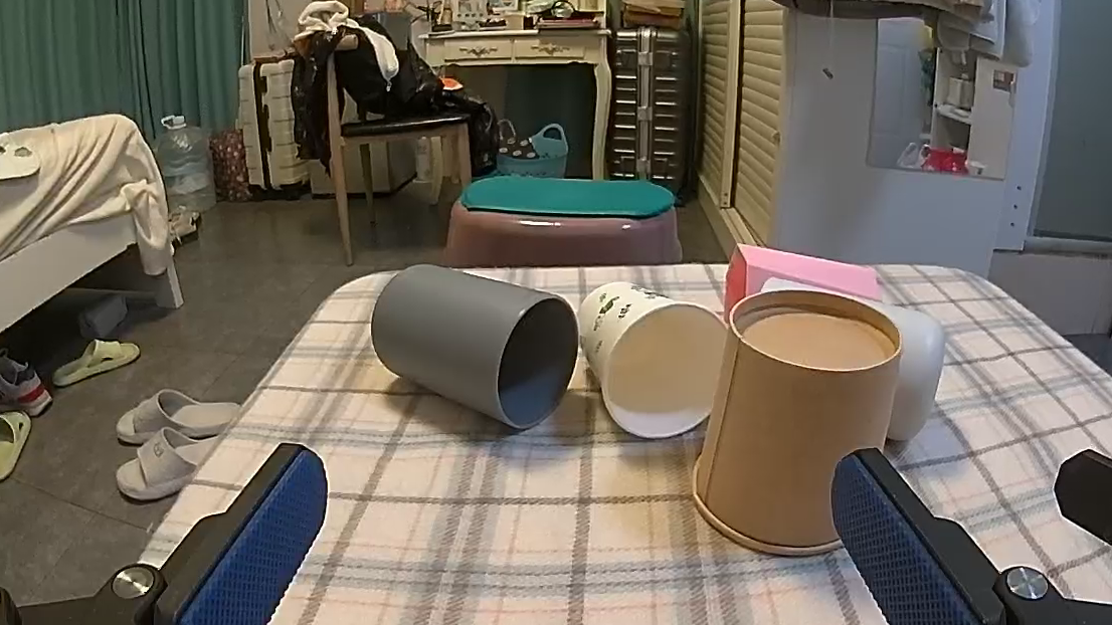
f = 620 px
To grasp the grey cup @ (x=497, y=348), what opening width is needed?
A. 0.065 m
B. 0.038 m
A.

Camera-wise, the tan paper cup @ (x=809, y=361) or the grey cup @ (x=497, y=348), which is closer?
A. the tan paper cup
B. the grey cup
A.

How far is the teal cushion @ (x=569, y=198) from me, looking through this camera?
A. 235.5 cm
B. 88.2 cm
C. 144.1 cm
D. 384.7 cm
B.

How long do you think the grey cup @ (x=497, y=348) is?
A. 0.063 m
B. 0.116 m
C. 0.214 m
B.

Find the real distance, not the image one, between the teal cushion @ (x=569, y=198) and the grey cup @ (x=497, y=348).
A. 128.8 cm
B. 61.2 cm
B.

